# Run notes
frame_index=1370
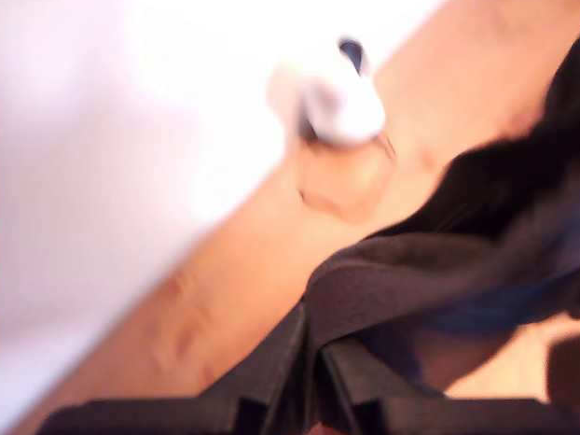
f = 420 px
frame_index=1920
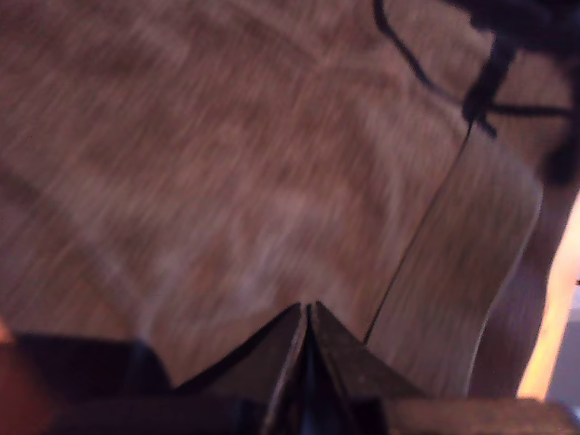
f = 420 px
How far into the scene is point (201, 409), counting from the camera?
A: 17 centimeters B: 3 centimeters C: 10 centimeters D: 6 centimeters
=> D
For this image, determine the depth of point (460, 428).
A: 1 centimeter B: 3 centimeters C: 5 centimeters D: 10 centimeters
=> C
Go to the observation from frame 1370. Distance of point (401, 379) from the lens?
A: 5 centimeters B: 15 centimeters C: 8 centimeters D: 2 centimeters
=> C
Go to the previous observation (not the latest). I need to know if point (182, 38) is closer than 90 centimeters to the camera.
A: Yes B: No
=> A
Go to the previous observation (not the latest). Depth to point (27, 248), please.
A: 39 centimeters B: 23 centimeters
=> A
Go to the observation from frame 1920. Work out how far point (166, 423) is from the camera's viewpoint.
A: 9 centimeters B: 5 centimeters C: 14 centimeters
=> B
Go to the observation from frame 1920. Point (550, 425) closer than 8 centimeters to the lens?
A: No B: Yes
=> B
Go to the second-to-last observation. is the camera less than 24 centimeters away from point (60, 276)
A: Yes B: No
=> B
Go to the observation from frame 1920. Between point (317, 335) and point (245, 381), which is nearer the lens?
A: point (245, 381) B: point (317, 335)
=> A
